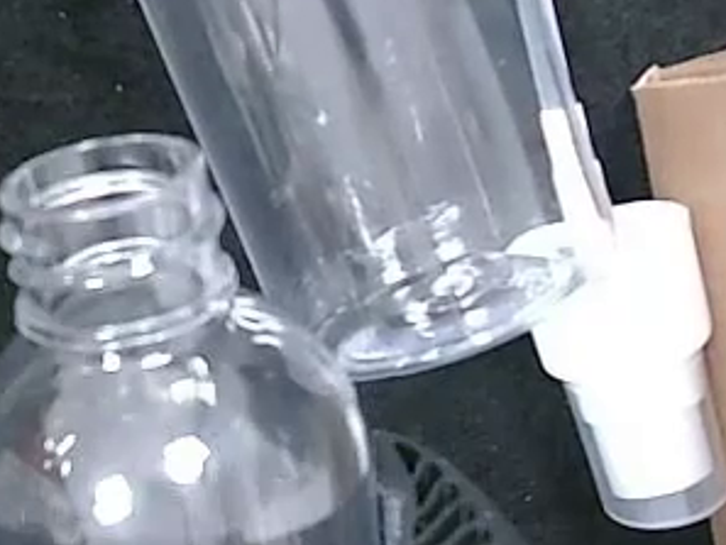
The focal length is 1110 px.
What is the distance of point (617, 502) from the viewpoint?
153 millimetres

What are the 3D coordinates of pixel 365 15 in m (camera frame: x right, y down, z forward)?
(0.000, -0.028, 0.126)

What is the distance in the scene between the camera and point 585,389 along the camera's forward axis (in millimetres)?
149

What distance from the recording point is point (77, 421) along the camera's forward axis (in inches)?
4.27

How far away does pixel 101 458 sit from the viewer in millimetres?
107

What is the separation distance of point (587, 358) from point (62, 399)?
70mm

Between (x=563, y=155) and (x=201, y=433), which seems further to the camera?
(x=563, y=155)

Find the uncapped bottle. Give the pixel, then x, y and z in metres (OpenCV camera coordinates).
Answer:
(150,382), at (-0.021, 0.011, 0.110)

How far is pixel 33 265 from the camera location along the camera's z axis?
0.109m

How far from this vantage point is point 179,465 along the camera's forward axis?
0.107 metres

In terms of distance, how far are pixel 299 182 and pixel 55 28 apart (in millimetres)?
41

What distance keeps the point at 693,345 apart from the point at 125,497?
0.253 feet

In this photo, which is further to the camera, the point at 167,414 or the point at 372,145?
the point at 372,145

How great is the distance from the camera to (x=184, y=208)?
0.365 ft

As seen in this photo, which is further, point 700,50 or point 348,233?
point 700,50

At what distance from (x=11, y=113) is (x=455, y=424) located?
76 mm

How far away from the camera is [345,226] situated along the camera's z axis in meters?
0.132

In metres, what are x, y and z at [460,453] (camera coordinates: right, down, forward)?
(0.014, 0.026, 0.162)
